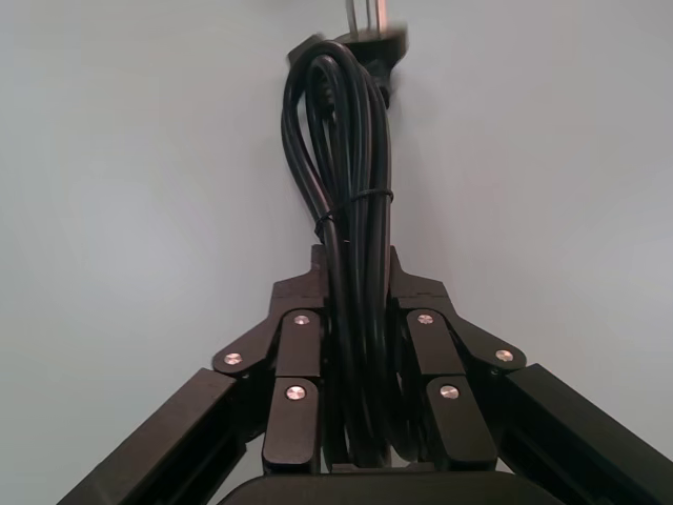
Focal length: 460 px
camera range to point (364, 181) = 0.14 m
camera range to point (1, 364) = 0.18 m
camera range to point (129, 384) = 0.18 m
